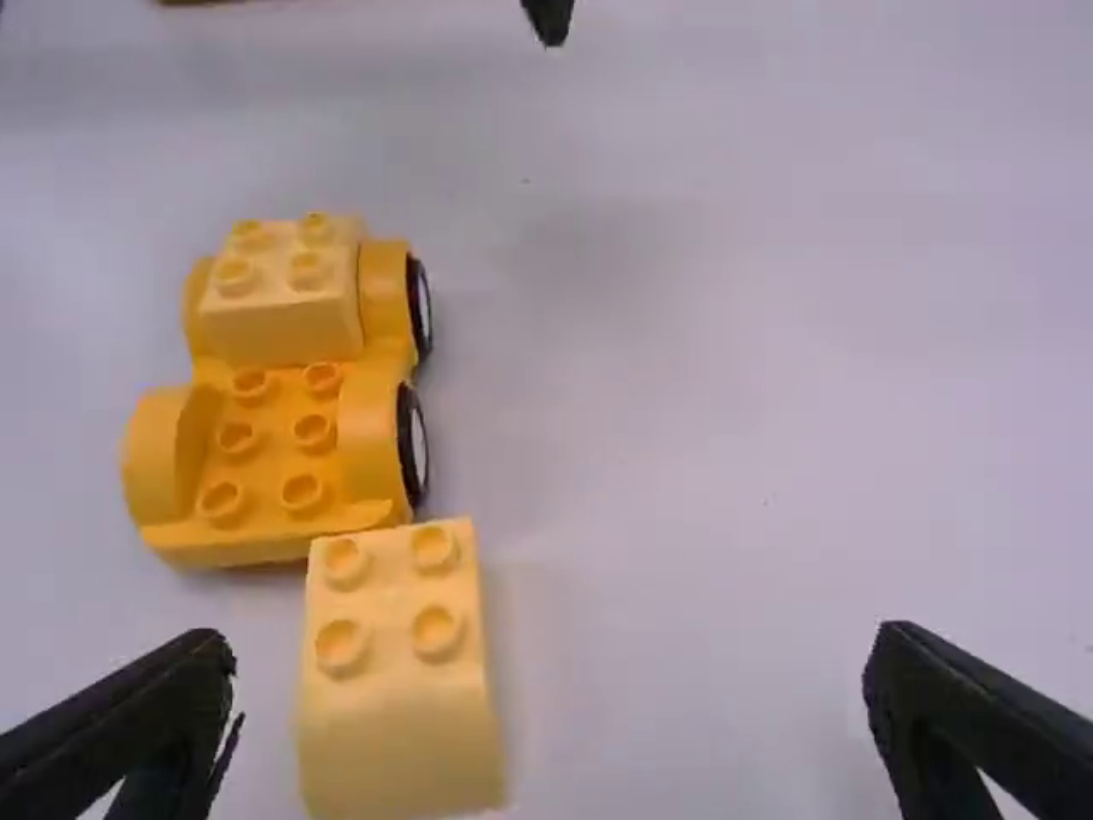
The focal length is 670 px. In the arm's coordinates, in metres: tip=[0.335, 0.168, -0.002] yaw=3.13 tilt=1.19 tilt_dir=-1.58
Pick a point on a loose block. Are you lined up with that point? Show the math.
Loose block: pixel (402, 701)
Going straight down, the gripper lands at: (558, 749)
Offset right in the image: about -0.026 m
Offset up in the image: about 0.003 m
Image right, in the arm's axes = (cos(yaw), sin(yaw)) = (cos(3.13), sin(3.13)) = (-1.000, 0.012)
Image up, in the arm's axes = (-sin(yaw), cos(yaw)) = (-0.012, -1.000)
Move = offset right * image right + offset up * image up = -0.026 * (-1.000, 0.012) + 0.003 * (-0.012, -1.000) = (0.026, -0.003) m
Goal = tip + move = (0.335, 0.168) + (0.026, -0.003) = (0.361, 0.165) m
Length of the move = sqrt(0.026^2 + (-0.003)^2) = 0.026 m
Lined up (within 0.02 m)? 0.026 >= 0.02, so no
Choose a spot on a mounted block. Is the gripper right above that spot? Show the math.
Mounted block: pixel (282, 311)
Going straight down, the gripper lands at: (558, 749)
Offset right in the image: about -0.061 m
Offset up in the image: about 0.082 m
Image right, in the arm's axes = (cos(yaw), sin(yaw)) = (cos(3.13), sin(3.13)) = (-1.000, 0.012)
Image up, in the arm's axes = (-sin(yaw), cos(yaw)) = (-0.012, -1.000)
Move = offset right * image right + offset up * image up = -0.061 * (-1.000, 0.012) + 0.082 * (-0.012, -1.000) = (0.060, -0.083) m
Goal = tip + move = (0.335, 0.168) + (0.060, -0.083) = (0.395, 0.085) m
Length of the move = sqrt(0.060^2 + (-0.083)^2) = 0.102 m
Lined up (within 0.02 m)? 0.102 >= 0.02, so no
